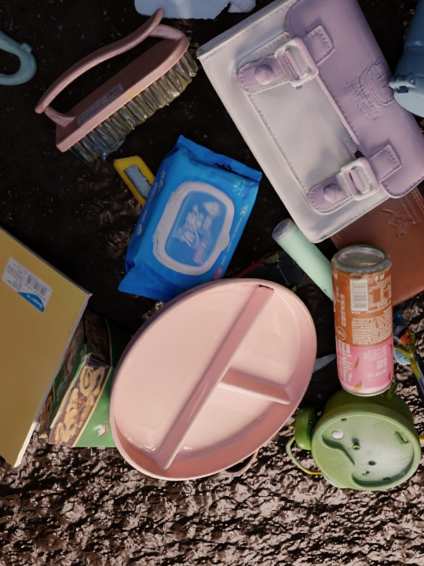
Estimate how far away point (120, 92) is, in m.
0.60
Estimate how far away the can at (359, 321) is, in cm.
71.4
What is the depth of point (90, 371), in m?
0.68
